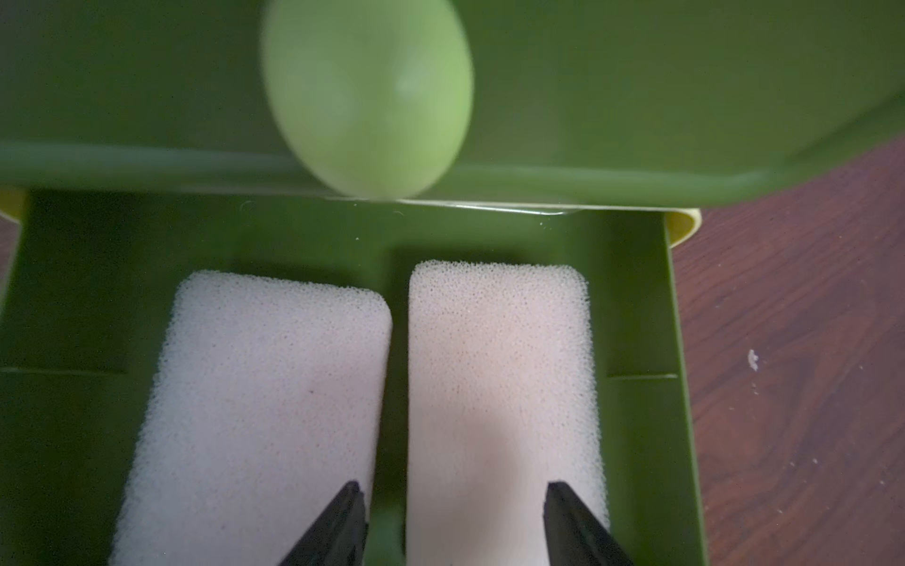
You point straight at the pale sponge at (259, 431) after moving 0.061 meters left and 0.010 meters up.
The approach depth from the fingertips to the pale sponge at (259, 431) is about 0.010 meters.
